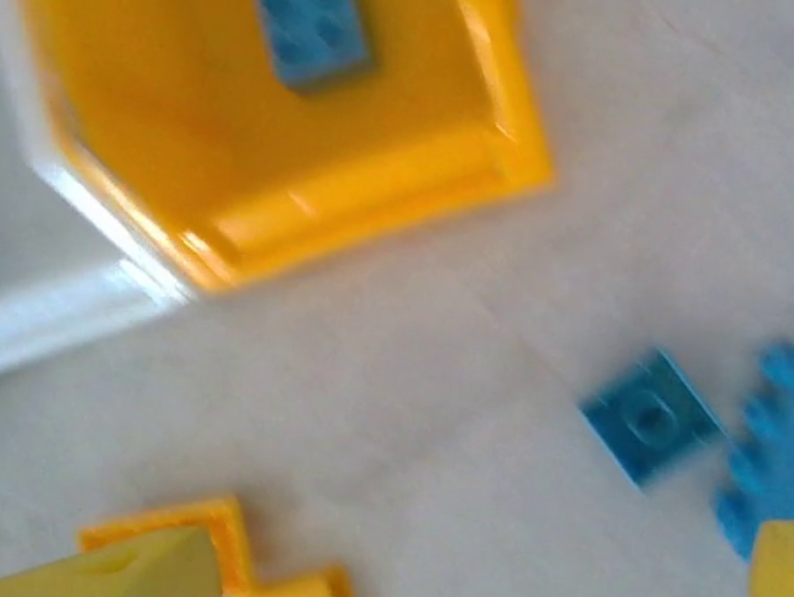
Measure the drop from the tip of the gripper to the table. approx. 0.143 m
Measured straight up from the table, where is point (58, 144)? approx. 0.079 m
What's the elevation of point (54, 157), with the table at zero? approx. 0.079 m
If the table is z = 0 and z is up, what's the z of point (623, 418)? approx. 0.021 m
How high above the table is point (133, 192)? approx. 0.064 m
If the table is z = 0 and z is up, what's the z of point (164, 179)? approx. 0.052 m
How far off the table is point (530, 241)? approx. 0.000 m
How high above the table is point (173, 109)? approx. 0.038 m
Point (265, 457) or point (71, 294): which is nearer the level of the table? point (265, 457)
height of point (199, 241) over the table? approx. 0.047 m
